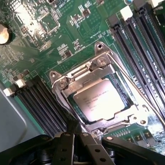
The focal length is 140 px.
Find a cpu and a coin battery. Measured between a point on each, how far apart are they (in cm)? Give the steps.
Cpu: pixel (101, 99), depth ~ 14.3 cm
Coin battery: pixel (0, 33), depth ~ 14.4 cm
Offset in the image plane ~ 12.6 cm
Depth offset = 14.4 - 14.3 = 0.1 cm
Total distance = sqrt(offset in the image plane**2 + depth offset**2) = sqrt(12.6**2 + 0.1**2) = 12.6 cm
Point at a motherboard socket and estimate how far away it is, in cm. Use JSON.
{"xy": [91, 74], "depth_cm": 13.7}
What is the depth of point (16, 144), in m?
0.150
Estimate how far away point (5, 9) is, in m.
0.140
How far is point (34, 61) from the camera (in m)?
0.153
